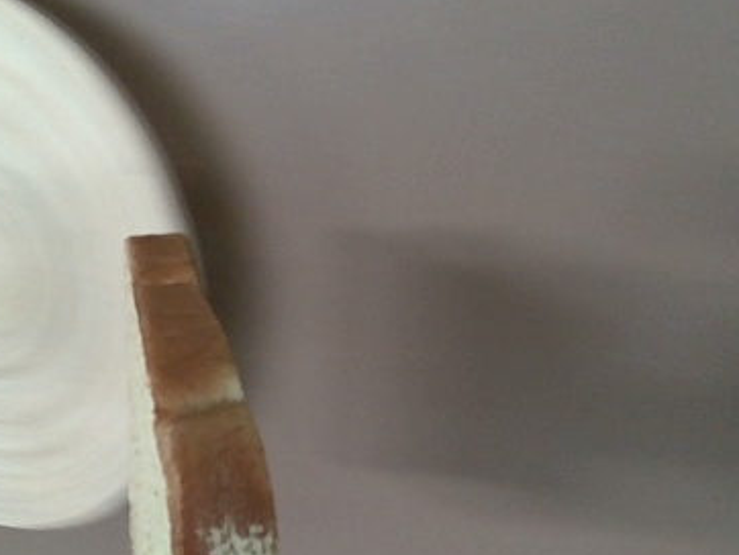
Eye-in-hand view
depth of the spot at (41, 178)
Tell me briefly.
Approximately 374 millimetres.
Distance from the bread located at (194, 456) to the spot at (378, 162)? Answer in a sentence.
They're about 224 millimetres apart.
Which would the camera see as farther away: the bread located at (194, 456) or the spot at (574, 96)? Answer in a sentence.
That's the spot at (574, 96).
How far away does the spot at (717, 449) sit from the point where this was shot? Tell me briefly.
Depth: 348 millimetres.
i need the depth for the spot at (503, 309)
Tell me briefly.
Around 352 millimetres.
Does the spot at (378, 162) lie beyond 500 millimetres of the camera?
No.
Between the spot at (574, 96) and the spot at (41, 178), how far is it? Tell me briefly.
Roughly 243 millimetres.
